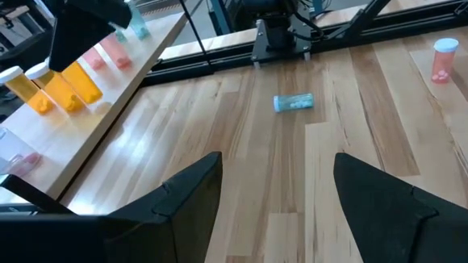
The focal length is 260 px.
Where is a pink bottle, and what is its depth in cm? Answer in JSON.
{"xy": [447, 44], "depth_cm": 36.4}
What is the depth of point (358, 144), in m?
0.36
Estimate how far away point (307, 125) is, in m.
0.41
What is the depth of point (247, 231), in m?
0.32
